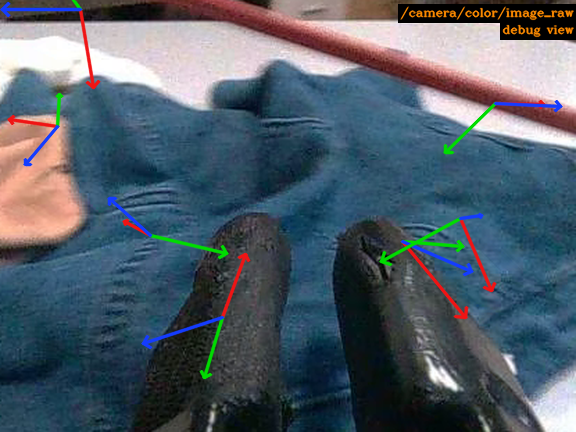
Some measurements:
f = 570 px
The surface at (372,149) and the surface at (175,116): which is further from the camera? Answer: surface at (175,116)
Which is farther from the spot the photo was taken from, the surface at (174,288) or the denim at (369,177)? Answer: denim at (369,177)
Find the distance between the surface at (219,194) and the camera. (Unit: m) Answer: 0.246
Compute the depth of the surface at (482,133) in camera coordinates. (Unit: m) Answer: 0.256
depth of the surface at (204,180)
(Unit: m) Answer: 0.258
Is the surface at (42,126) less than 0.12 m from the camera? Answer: No
